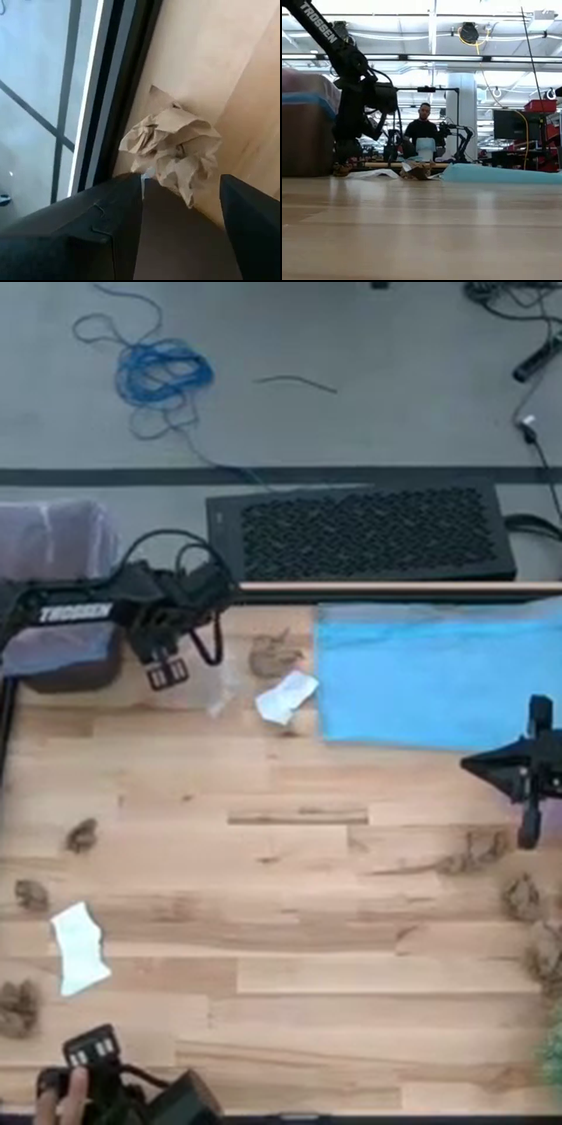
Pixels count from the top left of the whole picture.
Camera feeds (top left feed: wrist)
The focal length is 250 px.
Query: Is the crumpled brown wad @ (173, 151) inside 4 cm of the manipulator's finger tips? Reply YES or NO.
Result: YES
